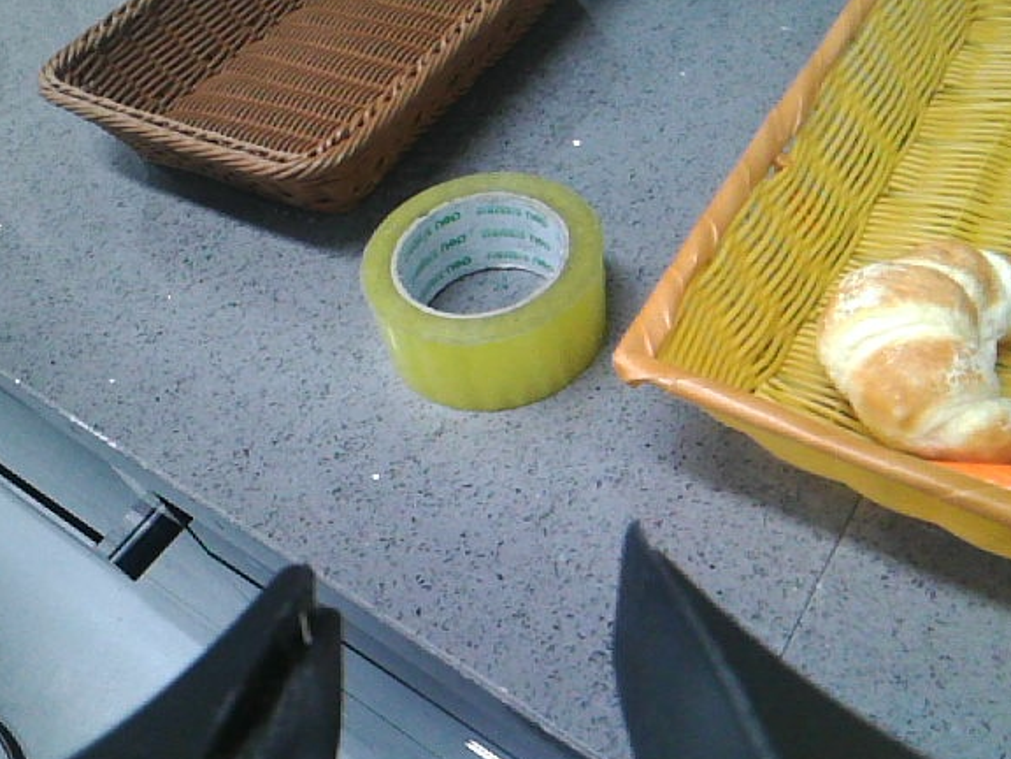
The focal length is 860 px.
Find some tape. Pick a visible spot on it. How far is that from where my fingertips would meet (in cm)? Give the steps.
Where the fingertips would meet: pixel (476, 622), depth ~ 11.7 cm
Tape: pixel (504, 357), depth ~ 36.7 cm
Forward = object depth - fingertip depth = 36.7 - 11.7 = 25.0 cm
Right of the fingertips ~ 1.8 cm
Down from the fingertips ~ -4.4 cm
Total distance = sqrt(forward**2 + right**2 + down**2) = sqrt(25.0**2 + 1.8**2 + (-4.4)**2) = 25.4 cm
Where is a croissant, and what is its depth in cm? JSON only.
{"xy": [913, 325], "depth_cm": 30.8}
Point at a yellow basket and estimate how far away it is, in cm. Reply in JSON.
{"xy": [887, 151], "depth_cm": 42.5}
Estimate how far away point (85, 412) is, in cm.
44.0
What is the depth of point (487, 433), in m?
0.389
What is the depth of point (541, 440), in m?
0.381
